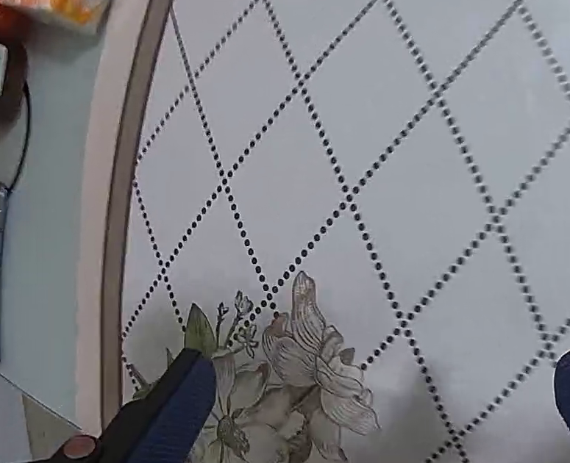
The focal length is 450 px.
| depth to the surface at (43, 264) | 0.31 meters |
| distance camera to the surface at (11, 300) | 0.33 meters |
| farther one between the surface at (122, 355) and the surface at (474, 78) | the surface at (122, 355) |
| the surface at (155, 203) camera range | 0.26 meters |
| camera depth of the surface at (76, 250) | 0.29 meters |
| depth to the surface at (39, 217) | 0.31 meters |
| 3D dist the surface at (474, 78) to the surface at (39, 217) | 0.31 meters |
